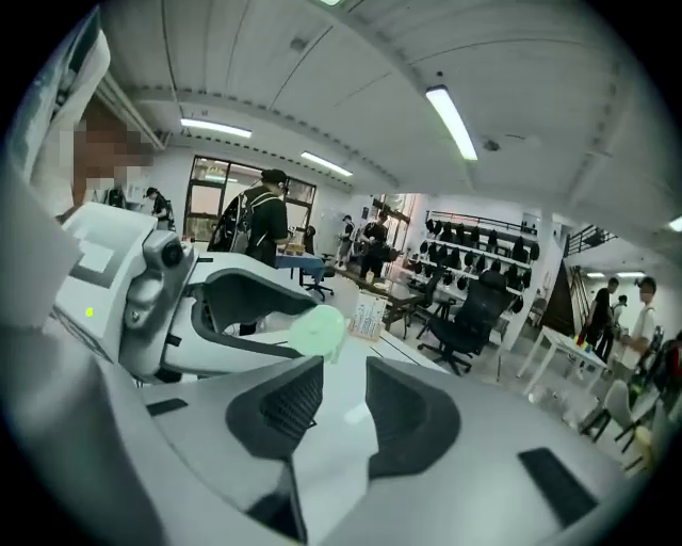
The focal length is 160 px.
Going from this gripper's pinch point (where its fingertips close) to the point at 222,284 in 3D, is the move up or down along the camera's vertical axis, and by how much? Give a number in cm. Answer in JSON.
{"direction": "up", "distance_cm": 4.8}

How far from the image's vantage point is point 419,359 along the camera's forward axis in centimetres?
42.7

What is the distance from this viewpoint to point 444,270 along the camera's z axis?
90.03 inches

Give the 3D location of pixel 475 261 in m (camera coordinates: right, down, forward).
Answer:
(2.199, -0.271, 2.244)

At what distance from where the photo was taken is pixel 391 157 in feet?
8.816

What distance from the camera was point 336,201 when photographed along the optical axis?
4869 millimetres

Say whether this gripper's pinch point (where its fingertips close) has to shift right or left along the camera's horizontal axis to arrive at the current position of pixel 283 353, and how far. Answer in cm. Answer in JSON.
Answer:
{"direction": "left", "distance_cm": 3.4}

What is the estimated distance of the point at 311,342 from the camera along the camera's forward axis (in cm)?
12.0

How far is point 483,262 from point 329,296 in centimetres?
269.6

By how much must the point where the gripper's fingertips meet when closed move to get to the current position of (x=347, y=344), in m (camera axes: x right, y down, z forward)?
(0.018, 0.141, 0.339)

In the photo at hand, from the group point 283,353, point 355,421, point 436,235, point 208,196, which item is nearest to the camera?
point 283,353

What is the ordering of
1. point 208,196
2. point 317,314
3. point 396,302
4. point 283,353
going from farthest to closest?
point 208,196
point 396,302
point 317,314
point 283,353

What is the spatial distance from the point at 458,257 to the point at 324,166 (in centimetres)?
392.3

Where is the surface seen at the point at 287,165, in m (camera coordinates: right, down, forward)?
(-1.574, -3.111, 3.802)

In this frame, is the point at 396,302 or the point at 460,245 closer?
the point at 396,302

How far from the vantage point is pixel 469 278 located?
2.302m

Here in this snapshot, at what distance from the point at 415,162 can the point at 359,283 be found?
276.7 centimetres

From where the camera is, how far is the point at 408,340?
1.924 m

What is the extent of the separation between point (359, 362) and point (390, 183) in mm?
4392

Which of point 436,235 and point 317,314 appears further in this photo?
point 436,235

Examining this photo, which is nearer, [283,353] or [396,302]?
[283,353]

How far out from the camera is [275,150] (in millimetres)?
3162

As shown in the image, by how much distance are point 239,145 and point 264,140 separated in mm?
894

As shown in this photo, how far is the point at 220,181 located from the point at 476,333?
5.894 meters

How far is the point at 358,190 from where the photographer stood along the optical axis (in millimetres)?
4723

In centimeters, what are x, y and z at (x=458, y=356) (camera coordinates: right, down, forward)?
(152.3, 104.5, 174.9)

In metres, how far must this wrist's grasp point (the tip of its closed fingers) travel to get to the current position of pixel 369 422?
0.246
